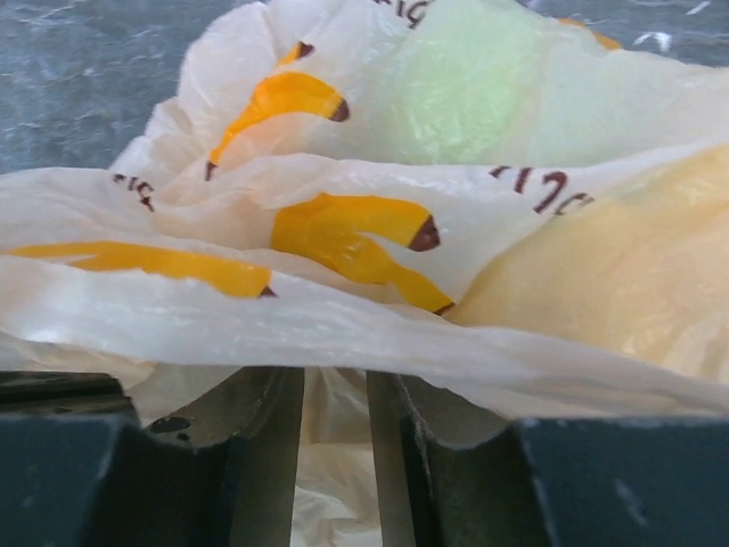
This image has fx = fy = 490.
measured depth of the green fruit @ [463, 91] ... 5 in
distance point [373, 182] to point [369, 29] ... 2 in
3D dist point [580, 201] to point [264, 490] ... 3 in
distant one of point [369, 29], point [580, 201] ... point [369, 29]
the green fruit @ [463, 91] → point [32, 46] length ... 9 in
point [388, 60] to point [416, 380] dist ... 3 in
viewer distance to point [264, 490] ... 3 in
